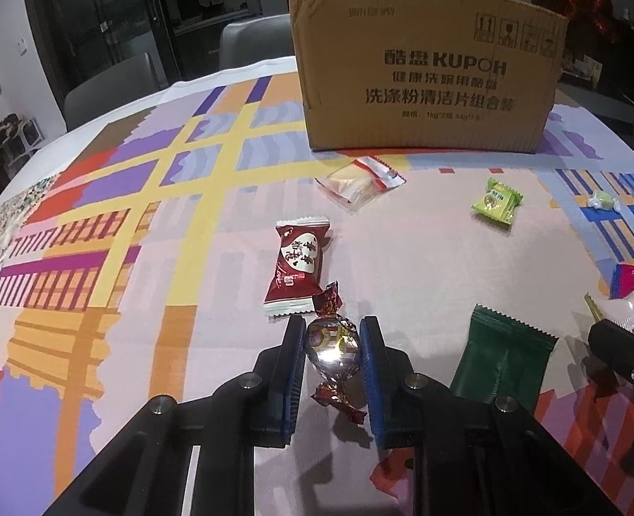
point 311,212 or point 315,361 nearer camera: point 315,361
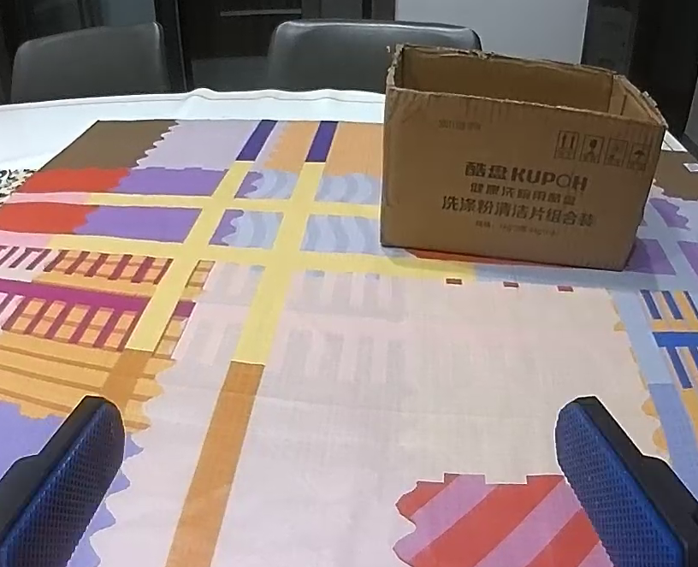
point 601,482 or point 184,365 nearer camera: point 601,482
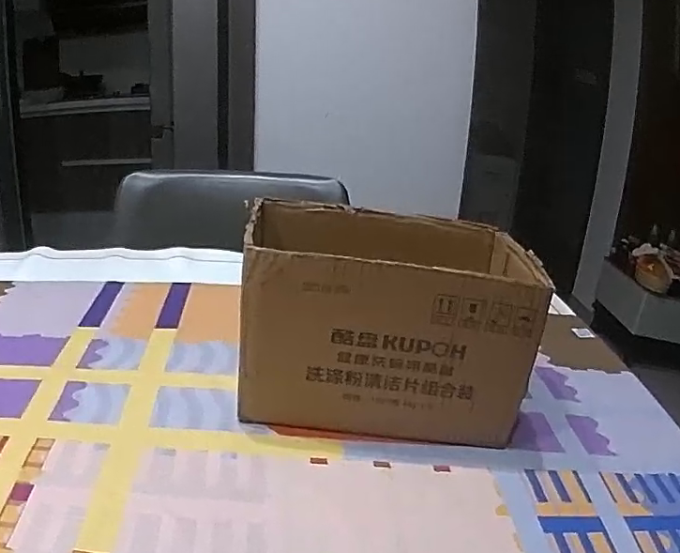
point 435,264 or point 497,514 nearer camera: point 497,514
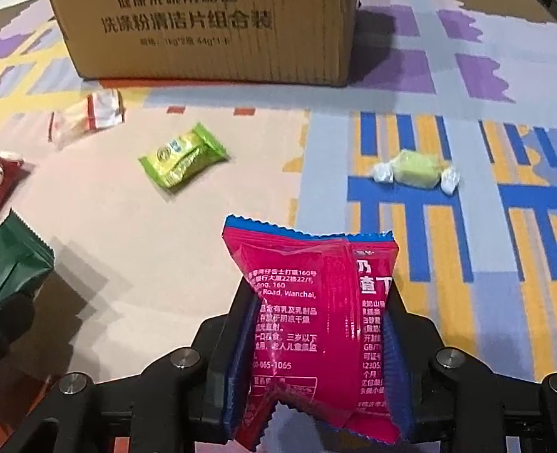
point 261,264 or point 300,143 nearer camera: point 261,264
